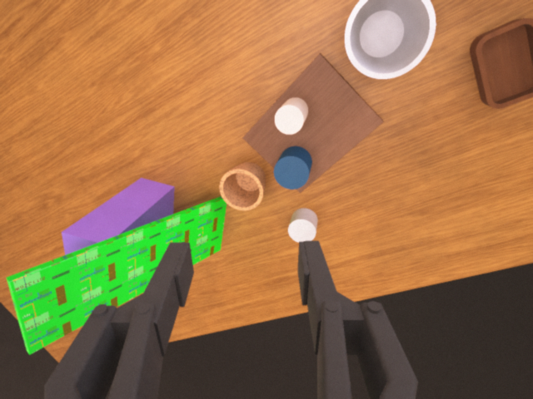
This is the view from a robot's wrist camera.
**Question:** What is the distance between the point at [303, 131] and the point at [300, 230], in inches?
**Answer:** 5.0 in

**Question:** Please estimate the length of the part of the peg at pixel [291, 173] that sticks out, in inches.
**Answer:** 1.5 in

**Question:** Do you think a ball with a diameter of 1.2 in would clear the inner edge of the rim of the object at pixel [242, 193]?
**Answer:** Yes

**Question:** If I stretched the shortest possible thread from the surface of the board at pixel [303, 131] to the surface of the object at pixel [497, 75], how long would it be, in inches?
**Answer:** 3.8 in

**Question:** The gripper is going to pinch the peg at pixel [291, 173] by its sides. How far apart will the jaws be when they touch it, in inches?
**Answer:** 1.6 in

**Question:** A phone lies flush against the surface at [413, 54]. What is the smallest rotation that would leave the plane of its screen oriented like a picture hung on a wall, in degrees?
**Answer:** 5 degrees

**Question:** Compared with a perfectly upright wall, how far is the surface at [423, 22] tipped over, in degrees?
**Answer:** 5 degrees

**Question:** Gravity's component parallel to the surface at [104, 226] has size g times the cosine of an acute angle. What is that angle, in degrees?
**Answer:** 0 degrees

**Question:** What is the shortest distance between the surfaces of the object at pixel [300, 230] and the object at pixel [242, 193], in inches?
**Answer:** 2.0 in

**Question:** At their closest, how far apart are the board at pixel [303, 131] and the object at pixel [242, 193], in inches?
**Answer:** 0.6 in

